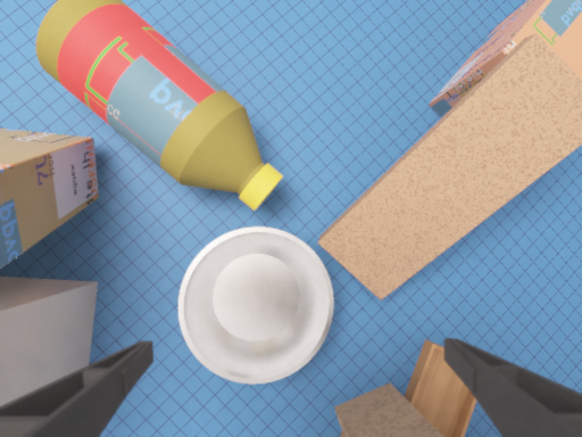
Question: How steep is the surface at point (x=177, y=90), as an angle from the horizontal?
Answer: 12°

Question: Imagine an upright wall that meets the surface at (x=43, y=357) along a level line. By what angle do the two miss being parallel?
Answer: 0°

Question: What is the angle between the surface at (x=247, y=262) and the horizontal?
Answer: 1°

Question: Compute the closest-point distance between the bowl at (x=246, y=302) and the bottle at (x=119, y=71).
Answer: 1 cm

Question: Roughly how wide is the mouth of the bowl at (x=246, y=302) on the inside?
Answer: 9 cm

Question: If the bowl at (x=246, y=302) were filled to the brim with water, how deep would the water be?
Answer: 3 cm

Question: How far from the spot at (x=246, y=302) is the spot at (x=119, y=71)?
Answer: 16 cm

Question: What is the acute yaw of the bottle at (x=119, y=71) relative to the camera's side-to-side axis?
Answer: 40°

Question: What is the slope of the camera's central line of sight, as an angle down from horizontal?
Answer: 82°

